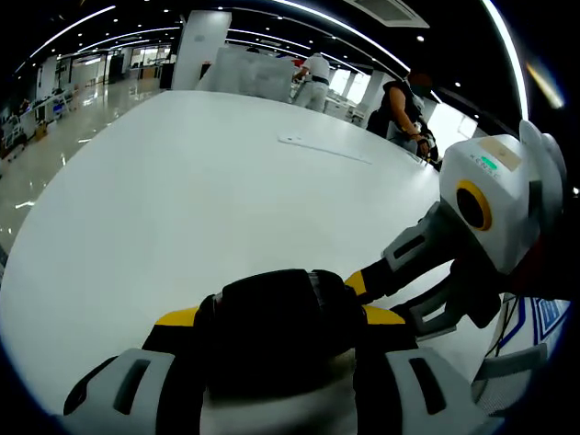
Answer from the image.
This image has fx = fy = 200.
Question: Compute the depth of the tape measure @ [273, 343] in camera coordinates.
A) 27 millimeters
B) 64 millimeters
C) 42 millimeters
D) 18 millimeters
Answer: B) 64 millimeters

Question: camera to the point at [406, 286] distance pls
A) 103 millimeters
B) 447 millimeters
C) 215 millimeters
Answer: C) 215 millimeters

Question: camera to the point at [313, 146] distance pls
A) 216 millimeters
B) 475 millimeters
Answer: B) 475 millimeters

Question: How far off is the point at [332, 57] from whoever took this picture?
A) 1858 millimeters
B) 2920 millimeters
C) 7212 millimeters
D) 4589 millimeters
Answer: D) 4589 millimeters

Question: The point at [162, 200] and the point at [233, 95]: which one is nearer to the camera?
A) the point at [233, 95]
B) the point at [162, 200]
Answer: B) the point at [162, 200]

Question: Work out how far the point at [328, 238] is from the camera's viewpoint.
A) 56 millimeters
B) 115 millimeters
C) 28 millimeters
D) 235 millimeters
Answer: D) 235 millimeters

Question: how about the point at [258, 266], is it farther than 80 millimeters from the camera
A) No
B) Yes
Answer: B) Yes

Question: Find the distance between the tape measure @ [273, 343] and the point at [233, 95].
A) 1001 millimeters
B) 571 millimeters
Answer: A) 1001 millimeters

